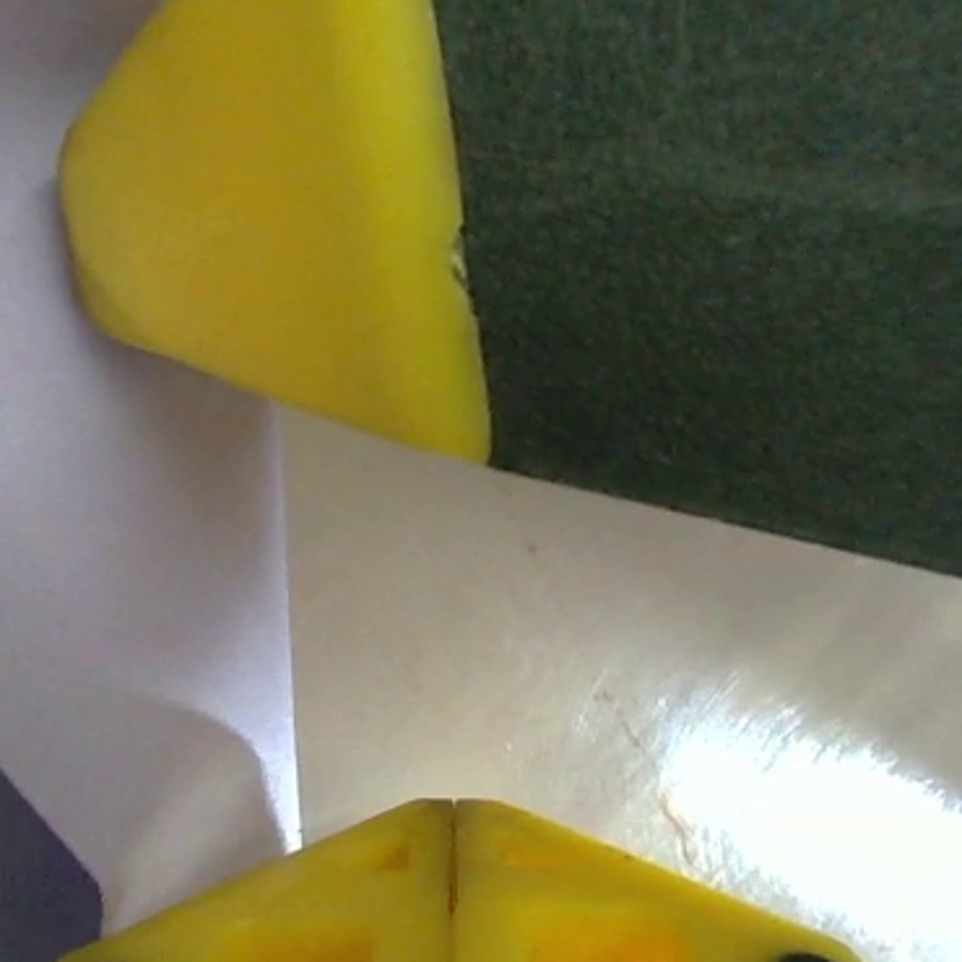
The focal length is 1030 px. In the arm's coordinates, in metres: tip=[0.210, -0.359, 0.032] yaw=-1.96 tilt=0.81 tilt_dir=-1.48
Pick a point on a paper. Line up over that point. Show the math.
Paper: pixel (48, 503)
Where the gripper would land: (347, 801)
Offset right in the picture ~ -0.029 m
Offset up in the picture ~ 0.034 m
Picture right, in the arm's axes = (cos(yaw), sin(yaw)) = (cos(-1.96), sin(-1.96)) = (-0.379, -0.925)
Picture up, in the arm's axes = (-sin(yaw), cos(yaw)) = (0.925, -0.379)
Move = offset right * picture right + offset up * picture up = -0.029 * (-0.379, -0.925) + 0.034 * (0.925, -0.379) = (0.042, 0.014) m
Target = tip + move = (0.210, -0.359) + (0.042, 0.014) = (0.252, -0.345) m
Distance to move = sqrt(0.042**2 + 0.014**2) = 0.044 m
Lined up already (within 0.02 m)? 0.044 >= 0.02, so no
